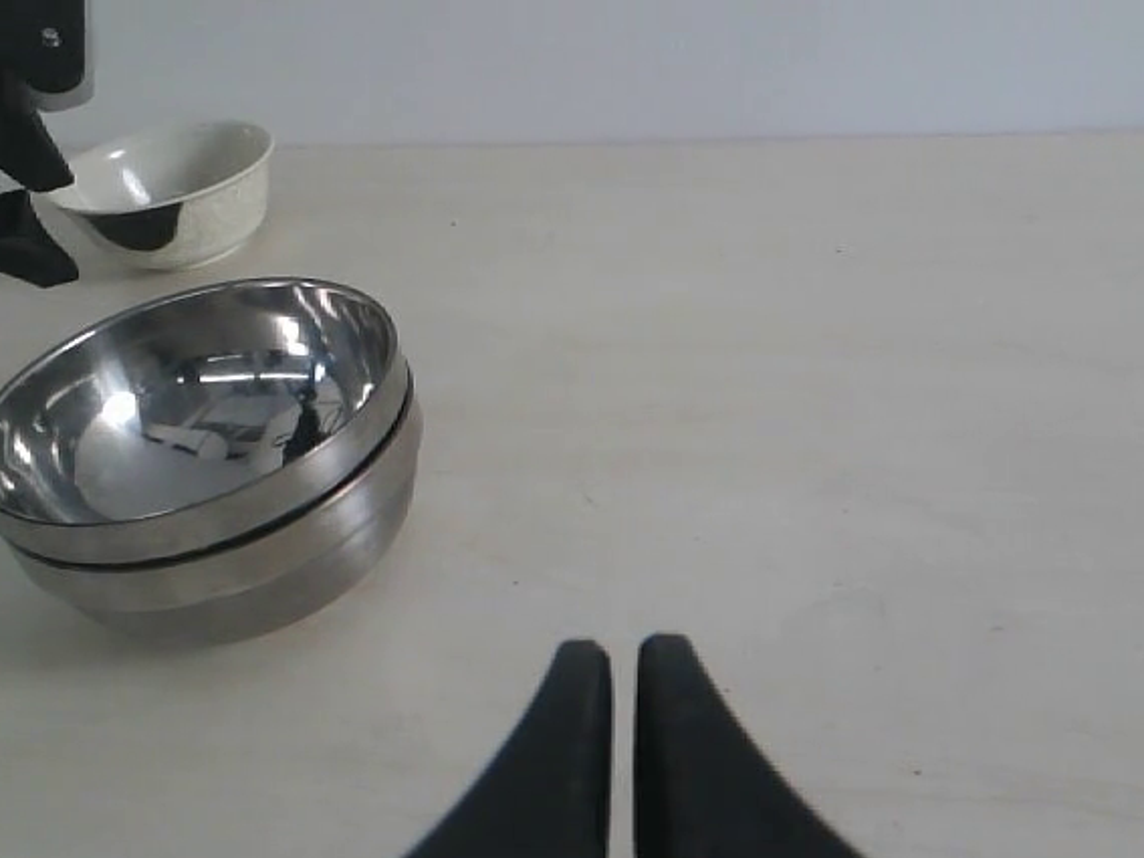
Could a parallel gripper set to 200 millimetres close around the white bowl?
Answer:
Yes
What distance is the white bowl from the camera at, in millimeters? Digits only.
Answer:
592
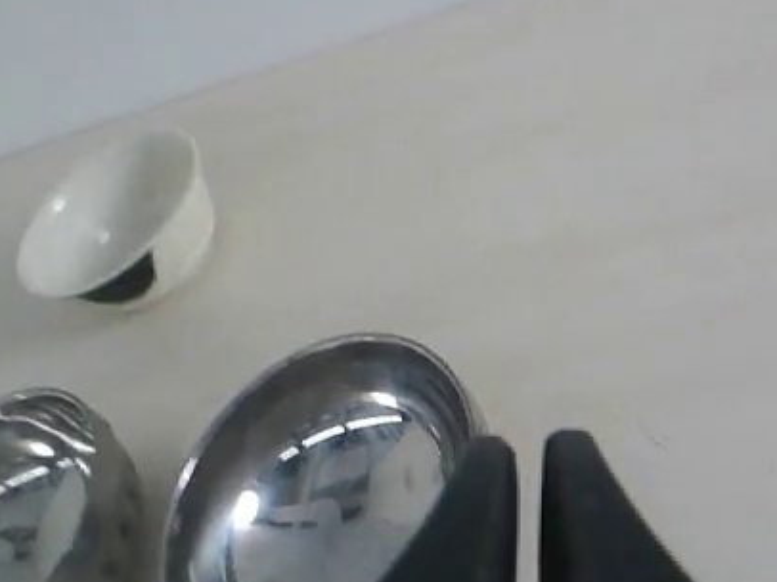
What distance is the white bowl from the camera at, in millimeters? Digits only.
Answer:
596
